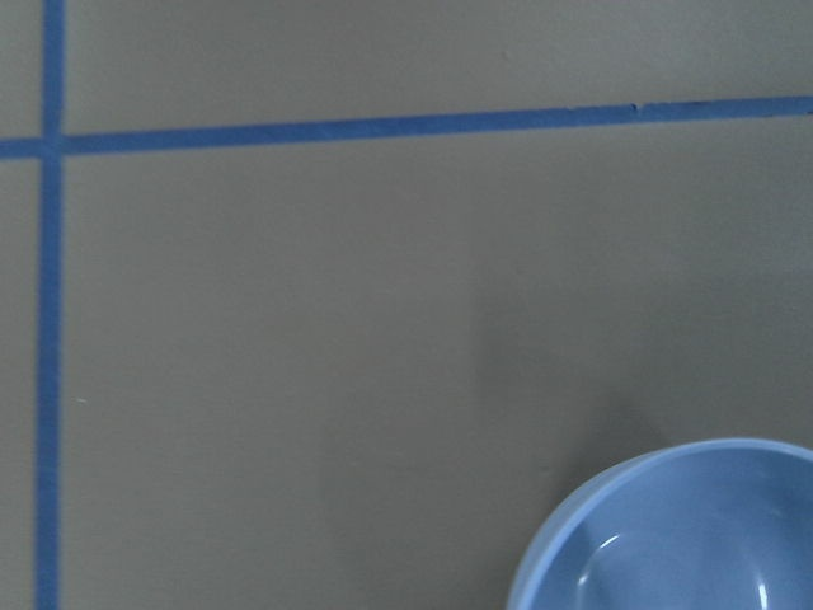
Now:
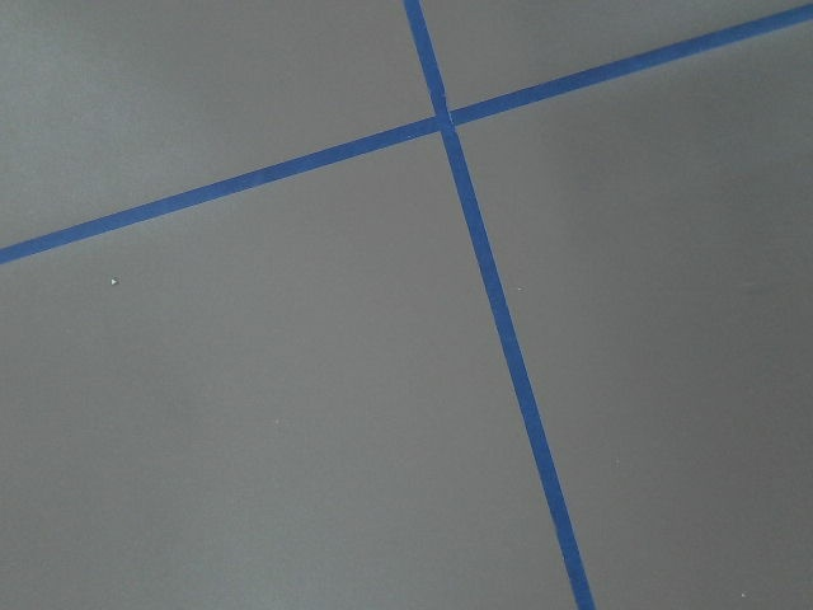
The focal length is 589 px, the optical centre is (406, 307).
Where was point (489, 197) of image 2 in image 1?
[80, 264]
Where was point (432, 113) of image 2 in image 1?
[39, 132]
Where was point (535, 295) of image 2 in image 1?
[103, 415]
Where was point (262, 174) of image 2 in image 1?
out of view
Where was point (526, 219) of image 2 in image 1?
[122, 305]
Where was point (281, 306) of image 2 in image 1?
out of view
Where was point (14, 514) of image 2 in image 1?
out of view
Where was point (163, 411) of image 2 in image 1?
out of view
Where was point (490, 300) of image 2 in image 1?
[38, 408]
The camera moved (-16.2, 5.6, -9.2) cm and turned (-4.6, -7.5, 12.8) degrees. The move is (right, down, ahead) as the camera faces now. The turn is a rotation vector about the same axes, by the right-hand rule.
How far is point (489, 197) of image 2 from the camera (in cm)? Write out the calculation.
Same point in image 1: (80, 264)
Lens distortion: small
With the camera's turn undone = (80, 264) rotated by (4.6, 7.5, -12.8) degrees = (166, 282)
Disparity in x = 166 - 489 = -323 px
Pixels from centre = 166 - 406 = -240 px
Depth = (focal length · move right - pixels from centre · move ahead) / disparity = (589 · (-16.2) - (-240) · (-9.2)) / (-323) = (-9541.8 - 2208) / (-323) = -11749.8 / (-323) = 36.4 cm
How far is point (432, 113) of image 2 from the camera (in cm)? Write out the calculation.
Same point in image 1: (39, 132)
Lens distortion: small
With the camera's turn undone = (39, 132) rotated by (4.6, 7.5, -12.8) degrees = (100, 168)
Disparity in x = 100 - 432 = -332 px
Pixels from centre = 100 - 406 = -306 px
Depth = (focal length · move right - pixels from centre · move ahead) / disparity = (589 · (-16.2) - (-306) · (-9.2)) / (-332) = (-9541.8 - 2815.2) / (-332) = -12357 / (-332) = 37.2 cm
